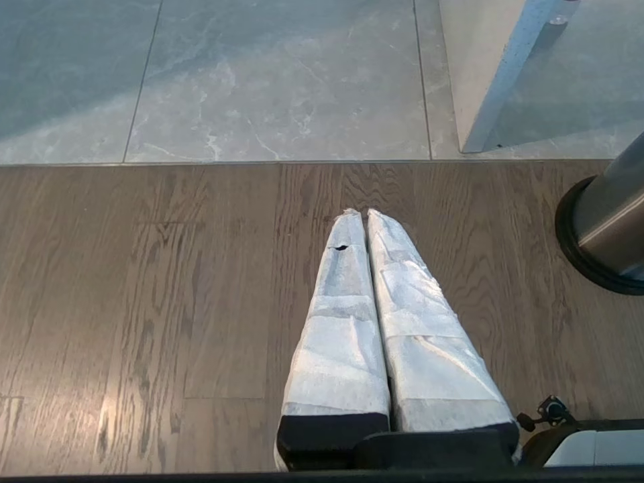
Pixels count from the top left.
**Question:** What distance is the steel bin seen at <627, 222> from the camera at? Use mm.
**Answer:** About 639 millimeters.

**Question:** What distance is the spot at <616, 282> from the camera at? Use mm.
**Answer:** About 725 millimeters.

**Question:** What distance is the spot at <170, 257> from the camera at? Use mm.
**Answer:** About 780 millimeters.

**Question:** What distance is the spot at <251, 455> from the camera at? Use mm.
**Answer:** About 650 millimeters.

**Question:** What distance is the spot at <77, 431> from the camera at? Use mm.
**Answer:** About 671 millimeters.

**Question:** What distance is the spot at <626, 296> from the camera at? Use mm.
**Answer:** About 730 millimeters.

